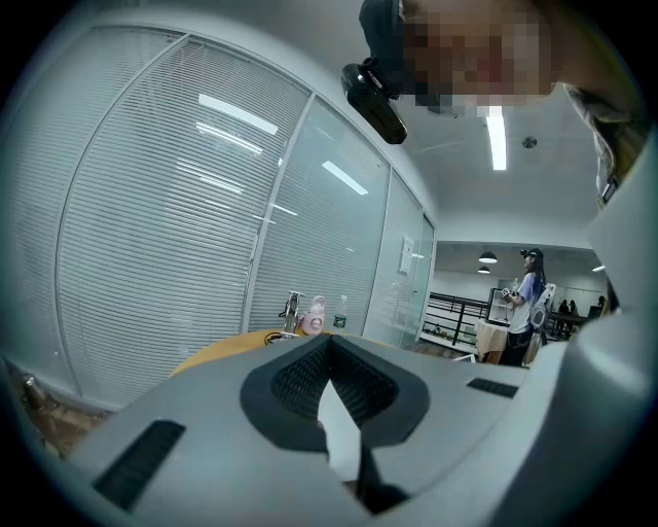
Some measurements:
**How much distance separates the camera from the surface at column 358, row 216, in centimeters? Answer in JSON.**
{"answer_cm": 121.8}

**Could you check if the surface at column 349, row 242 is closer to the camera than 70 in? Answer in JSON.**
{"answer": true}

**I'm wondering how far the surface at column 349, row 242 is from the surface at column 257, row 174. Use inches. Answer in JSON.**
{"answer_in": 30.2}

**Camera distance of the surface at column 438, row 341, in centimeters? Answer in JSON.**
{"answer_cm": 249.7}

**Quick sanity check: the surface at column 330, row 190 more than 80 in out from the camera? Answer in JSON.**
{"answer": false}

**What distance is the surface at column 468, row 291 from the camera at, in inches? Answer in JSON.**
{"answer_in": 127.3}

